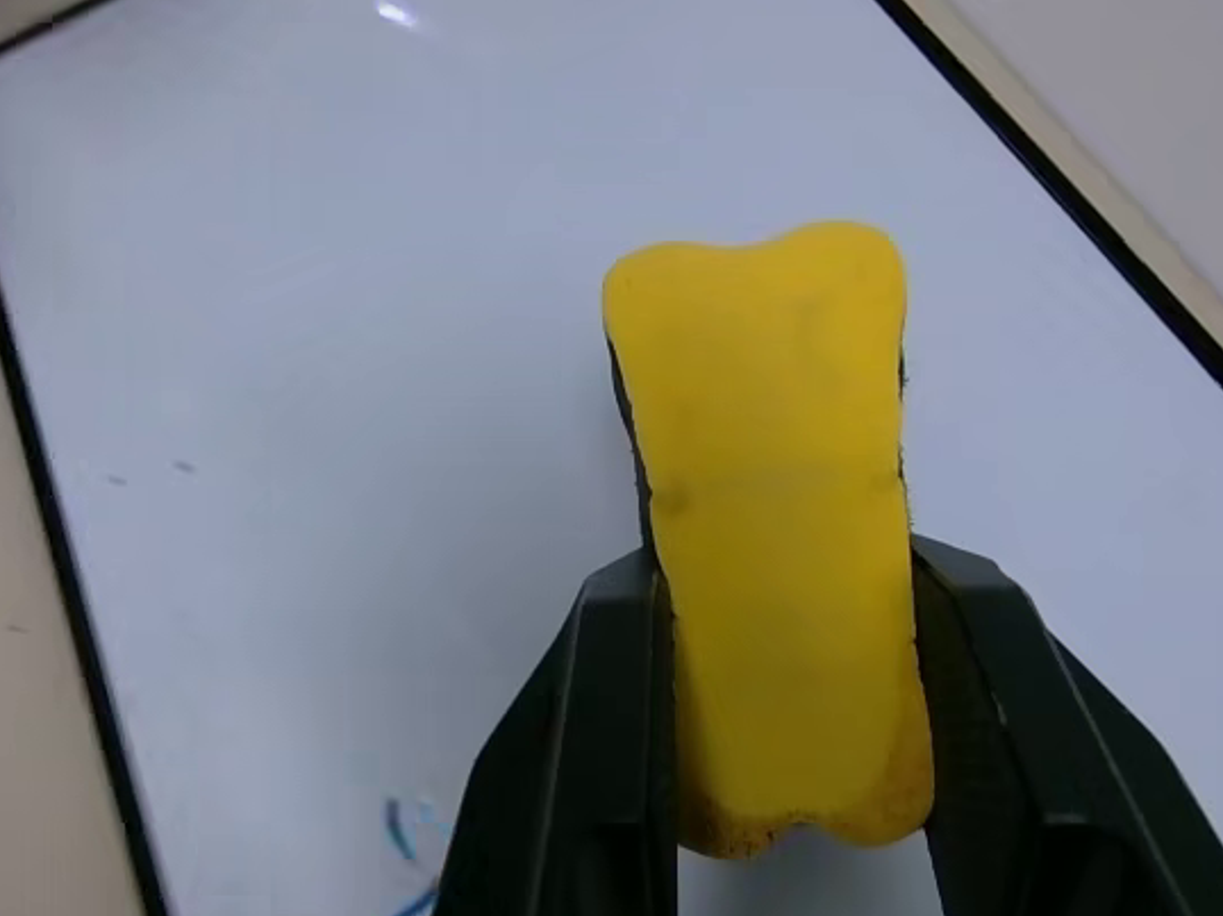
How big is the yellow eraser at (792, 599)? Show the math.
Real span ≈ 6.1 cm
Endpoints: (748, 246), (820, 823)
Span in pixels = √((820 - 748)² + (823 - 246)²) = 581 px
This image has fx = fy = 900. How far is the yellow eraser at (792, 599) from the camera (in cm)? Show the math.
Distance from the camera = focal length · real span / span in pixels = 900 · 6.1 / 581 = 9.4 cm
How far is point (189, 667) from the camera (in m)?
0.169
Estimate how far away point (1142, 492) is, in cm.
15.5
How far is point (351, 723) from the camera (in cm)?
16.2
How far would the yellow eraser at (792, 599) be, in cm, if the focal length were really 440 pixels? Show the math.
Distance from the camera = focal length · real span / span in pixels = 440 · 6.1 / 581 = 4.6 cm
